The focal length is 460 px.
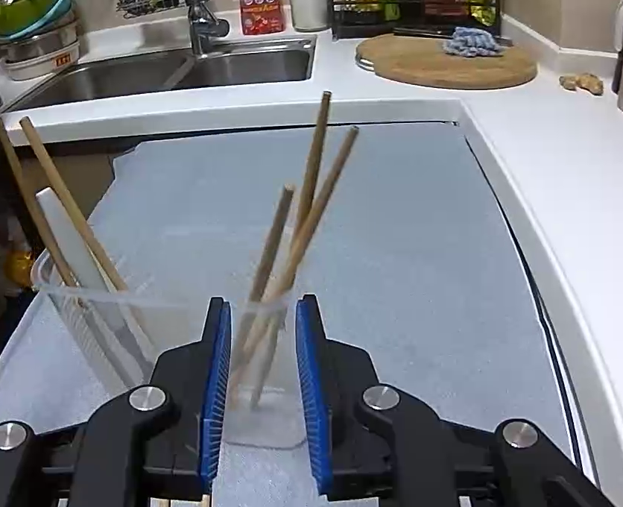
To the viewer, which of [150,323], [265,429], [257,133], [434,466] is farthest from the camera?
[257,133]

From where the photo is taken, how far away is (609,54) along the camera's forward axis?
25.53 inches

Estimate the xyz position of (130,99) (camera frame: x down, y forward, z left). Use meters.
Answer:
(-0.277, 0.750, 0.326)

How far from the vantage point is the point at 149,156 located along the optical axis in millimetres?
658

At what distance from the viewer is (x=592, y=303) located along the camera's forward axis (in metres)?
0.31

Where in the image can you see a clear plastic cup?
[261, 385]

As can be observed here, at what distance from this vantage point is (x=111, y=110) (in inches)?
27.98

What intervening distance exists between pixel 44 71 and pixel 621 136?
128.9cm

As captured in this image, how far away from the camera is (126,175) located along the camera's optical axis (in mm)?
622

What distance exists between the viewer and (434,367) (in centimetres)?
34.4

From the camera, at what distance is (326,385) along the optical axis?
0.09m

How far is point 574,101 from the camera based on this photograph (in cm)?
62.3

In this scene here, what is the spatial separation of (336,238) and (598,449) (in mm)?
326

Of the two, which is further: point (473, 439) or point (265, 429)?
point (265, 429)

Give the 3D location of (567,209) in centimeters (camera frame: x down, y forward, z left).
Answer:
(-3.6, 40.6, -25.8)

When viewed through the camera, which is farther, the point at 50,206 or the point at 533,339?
the point at 533,339

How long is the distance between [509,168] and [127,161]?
54.1cm

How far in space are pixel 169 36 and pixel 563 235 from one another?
1.13m
